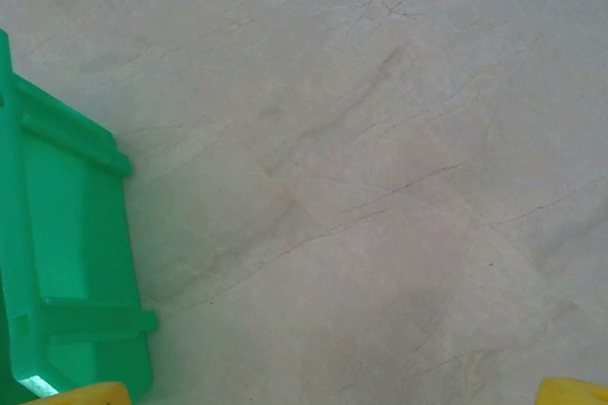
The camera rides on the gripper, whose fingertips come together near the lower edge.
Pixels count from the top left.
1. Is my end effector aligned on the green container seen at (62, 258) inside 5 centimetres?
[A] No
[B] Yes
[A]
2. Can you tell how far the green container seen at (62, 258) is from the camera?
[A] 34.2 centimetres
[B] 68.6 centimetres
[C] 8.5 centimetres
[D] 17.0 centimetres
[D]
